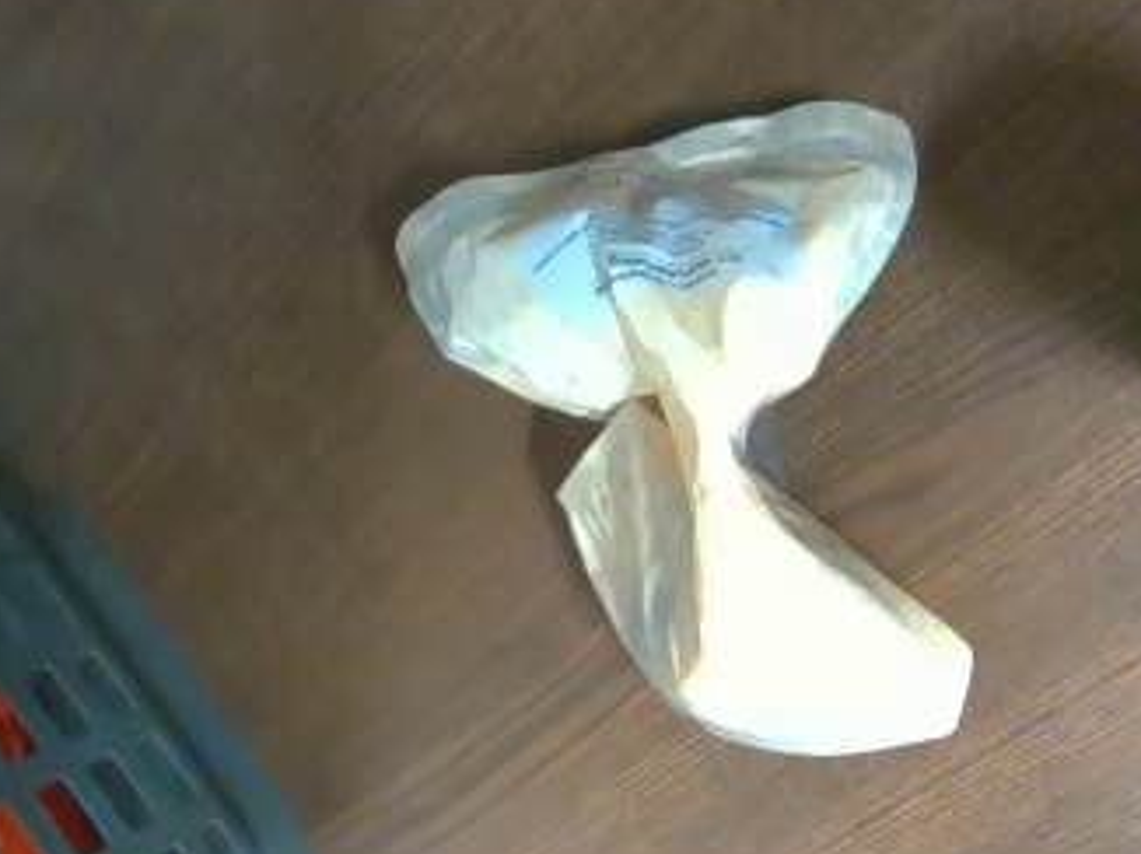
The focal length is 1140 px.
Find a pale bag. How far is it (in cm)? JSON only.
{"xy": [642, 281], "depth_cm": 26.9}
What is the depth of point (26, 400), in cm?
42.9
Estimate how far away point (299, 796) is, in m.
0.425
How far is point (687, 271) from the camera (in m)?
0.270
